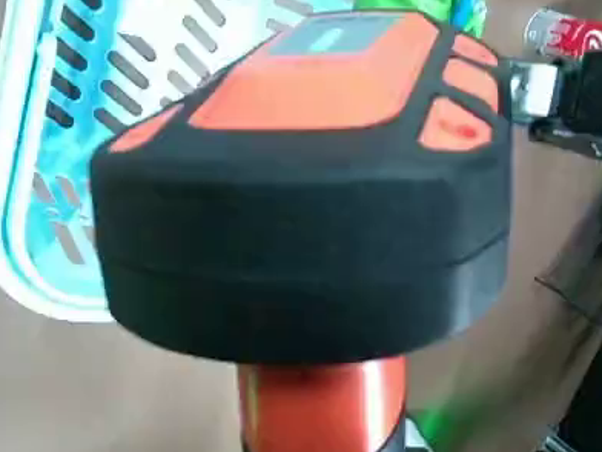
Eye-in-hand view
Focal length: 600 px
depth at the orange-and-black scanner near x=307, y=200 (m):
0.075
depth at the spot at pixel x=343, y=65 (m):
0.102
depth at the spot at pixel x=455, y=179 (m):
0.076
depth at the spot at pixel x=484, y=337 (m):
0.966
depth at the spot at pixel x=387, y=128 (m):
0.084
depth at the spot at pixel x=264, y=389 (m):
0.101
